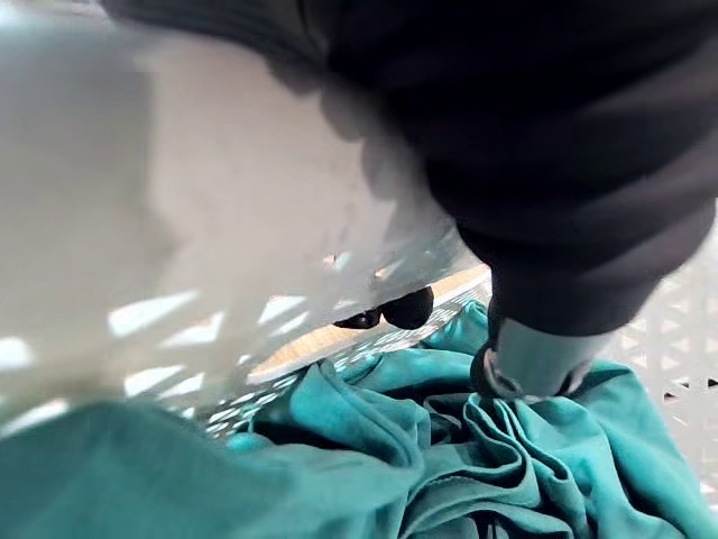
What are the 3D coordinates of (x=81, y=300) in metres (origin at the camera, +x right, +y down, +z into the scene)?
(-0.046, 0.003, 0.054)

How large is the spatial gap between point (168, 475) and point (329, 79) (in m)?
0.084

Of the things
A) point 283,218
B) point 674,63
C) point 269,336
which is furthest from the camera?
point 269,336

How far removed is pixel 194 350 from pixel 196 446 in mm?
25

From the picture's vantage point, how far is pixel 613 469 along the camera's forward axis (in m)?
0.131

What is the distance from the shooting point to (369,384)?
0.149 meters

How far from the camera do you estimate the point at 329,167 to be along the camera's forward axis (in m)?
0.058

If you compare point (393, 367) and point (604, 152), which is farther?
point (393, 367)

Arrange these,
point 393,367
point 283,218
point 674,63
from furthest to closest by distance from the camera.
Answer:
point 393,367
point 283,218
point 674,63

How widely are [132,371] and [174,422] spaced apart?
1.8cm

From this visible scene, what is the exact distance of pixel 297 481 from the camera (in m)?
0.095

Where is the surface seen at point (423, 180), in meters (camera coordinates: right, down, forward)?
(0.011, -0.020, 0.068)

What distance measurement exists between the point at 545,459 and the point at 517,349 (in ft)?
0.309

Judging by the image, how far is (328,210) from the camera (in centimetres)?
6.1

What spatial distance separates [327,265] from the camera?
0.070 m

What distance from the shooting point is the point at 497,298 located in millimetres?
74

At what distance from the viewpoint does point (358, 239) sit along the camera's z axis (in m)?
0.070

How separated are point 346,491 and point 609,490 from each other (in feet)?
0.338

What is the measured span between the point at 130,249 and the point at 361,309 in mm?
53

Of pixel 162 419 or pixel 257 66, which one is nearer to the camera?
pixel 257 66

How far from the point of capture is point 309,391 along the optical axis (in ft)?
0.410

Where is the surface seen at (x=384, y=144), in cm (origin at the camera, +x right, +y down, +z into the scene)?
(0.3, -2.5, 6.1)
